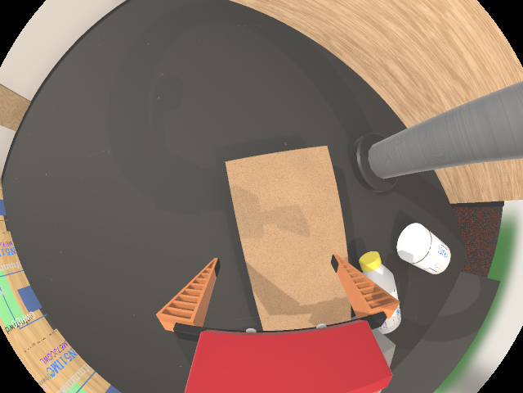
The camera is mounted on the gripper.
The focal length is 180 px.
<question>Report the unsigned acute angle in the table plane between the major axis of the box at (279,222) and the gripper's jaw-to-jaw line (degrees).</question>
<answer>80 deg.</answer>
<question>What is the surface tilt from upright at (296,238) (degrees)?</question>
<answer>90 deg.</answer>
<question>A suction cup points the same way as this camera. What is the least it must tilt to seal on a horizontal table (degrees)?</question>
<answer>6 deg.</answer>
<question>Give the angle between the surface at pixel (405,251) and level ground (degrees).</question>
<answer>90 deg.</answer>
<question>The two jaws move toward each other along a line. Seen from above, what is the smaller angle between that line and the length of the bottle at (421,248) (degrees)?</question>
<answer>26 deg.</answer>
